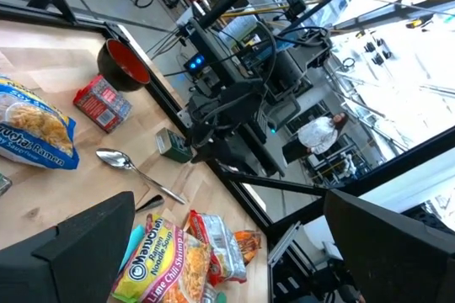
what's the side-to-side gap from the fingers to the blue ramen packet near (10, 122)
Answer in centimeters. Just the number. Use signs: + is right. -21.0
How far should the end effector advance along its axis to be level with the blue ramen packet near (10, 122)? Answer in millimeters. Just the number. 172
